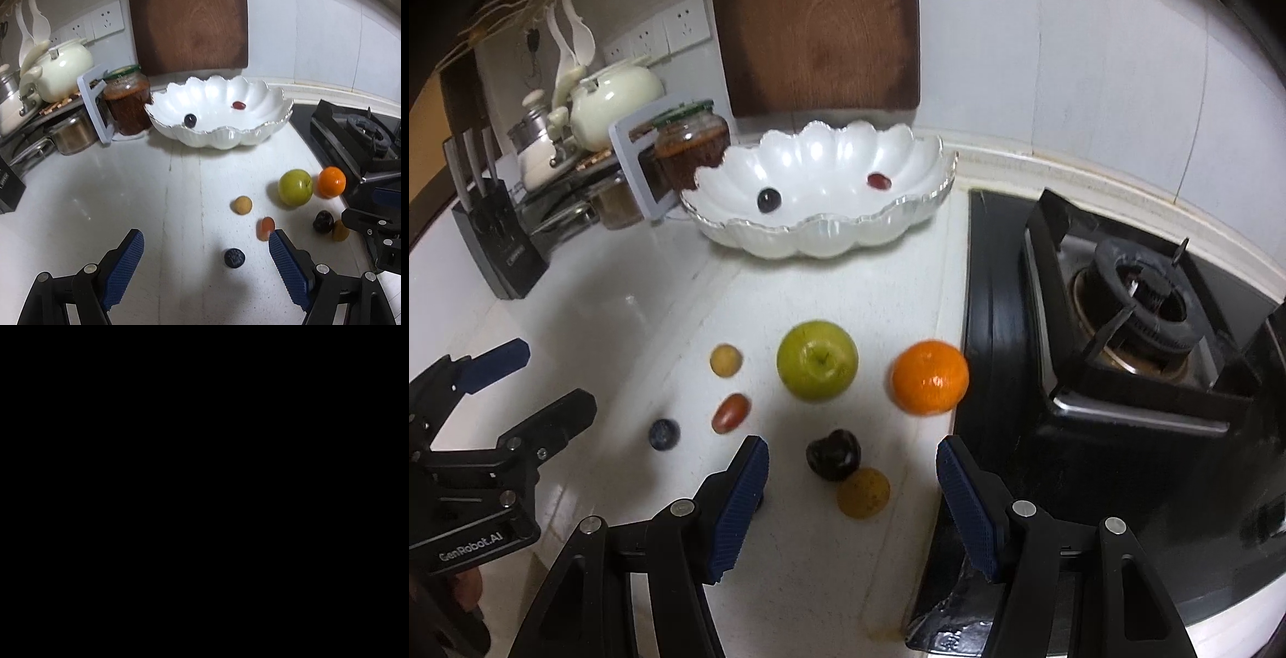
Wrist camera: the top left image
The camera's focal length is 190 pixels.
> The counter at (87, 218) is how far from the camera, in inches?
about 9.4 in
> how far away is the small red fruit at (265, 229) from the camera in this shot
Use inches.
about 7.5 in
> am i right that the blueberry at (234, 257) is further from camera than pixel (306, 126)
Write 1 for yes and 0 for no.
0
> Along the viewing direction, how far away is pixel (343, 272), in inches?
about 5.5 in
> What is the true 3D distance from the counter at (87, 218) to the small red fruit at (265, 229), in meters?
about 0.253 m
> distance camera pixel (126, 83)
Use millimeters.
about 324 mm
